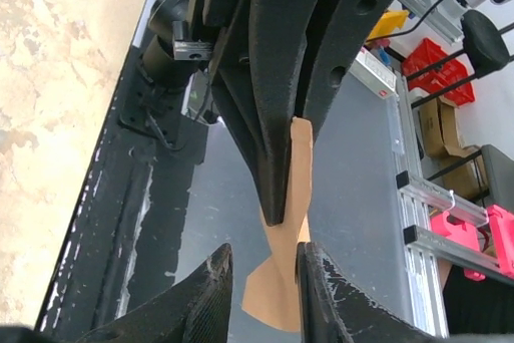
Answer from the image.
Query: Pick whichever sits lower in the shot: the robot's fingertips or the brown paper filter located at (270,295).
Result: In the shot, the brown paper filter located at (270,295) appears lower than the robot's fingertips.
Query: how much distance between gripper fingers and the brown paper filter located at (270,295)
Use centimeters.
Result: It's 7.4 cm.
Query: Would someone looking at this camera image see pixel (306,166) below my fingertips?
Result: No.
